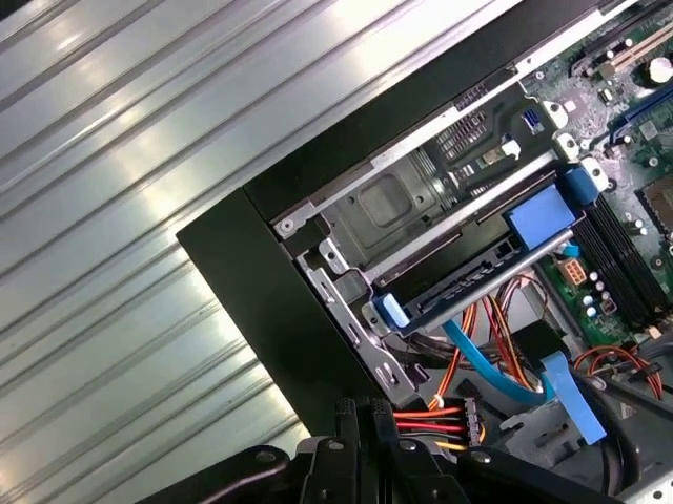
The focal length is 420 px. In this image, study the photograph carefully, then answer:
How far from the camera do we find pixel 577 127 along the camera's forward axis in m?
0.333

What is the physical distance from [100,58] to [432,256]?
0.330 metres

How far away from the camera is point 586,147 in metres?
0.332

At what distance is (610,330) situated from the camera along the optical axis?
1.109 ft

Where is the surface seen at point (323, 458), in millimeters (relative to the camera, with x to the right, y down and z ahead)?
(-3, 49, 100)

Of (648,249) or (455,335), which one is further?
(648,249)

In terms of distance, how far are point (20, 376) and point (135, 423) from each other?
10.6 centimetres

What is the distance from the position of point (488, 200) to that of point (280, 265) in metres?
0.103

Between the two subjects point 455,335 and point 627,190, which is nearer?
point 455,335

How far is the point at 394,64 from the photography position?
34.9 centimetres

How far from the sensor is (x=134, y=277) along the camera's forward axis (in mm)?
352

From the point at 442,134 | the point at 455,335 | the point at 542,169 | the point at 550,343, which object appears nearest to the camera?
the point at 550,343

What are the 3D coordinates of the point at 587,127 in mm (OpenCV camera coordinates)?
(203, -106, 333)

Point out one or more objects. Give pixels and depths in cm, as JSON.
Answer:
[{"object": "disk", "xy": [463, 281], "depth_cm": 20.0}]

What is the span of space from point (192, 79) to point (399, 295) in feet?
0.890

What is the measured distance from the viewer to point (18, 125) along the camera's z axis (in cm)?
34.7

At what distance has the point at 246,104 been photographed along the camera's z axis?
34.9cm

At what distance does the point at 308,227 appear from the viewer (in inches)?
7.12
